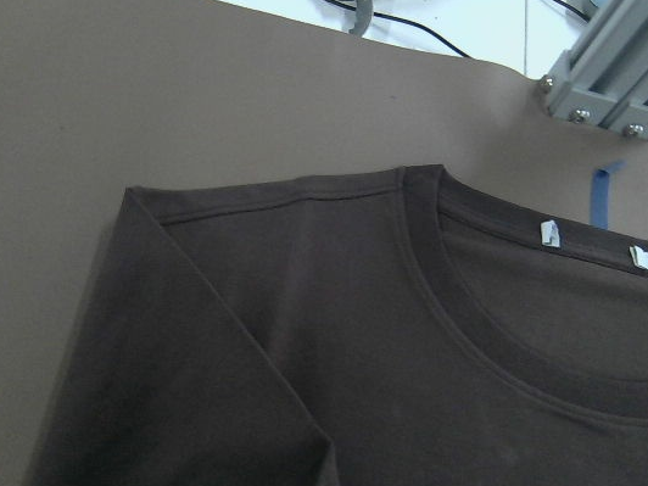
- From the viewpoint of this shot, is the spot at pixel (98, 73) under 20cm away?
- no
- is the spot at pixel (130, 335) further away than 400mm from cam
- no
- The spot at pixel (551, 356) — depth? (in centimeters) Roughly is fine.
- That's 26cm.
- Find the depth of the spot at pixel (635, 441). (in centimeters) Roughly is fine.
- 25cm, roughly.
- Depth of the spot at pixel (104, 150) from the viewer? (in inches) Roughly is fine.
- About 11in from the camera.
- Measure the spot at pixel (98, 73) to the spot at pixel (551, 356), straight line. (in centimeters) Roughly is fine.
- I'd say 27cm.
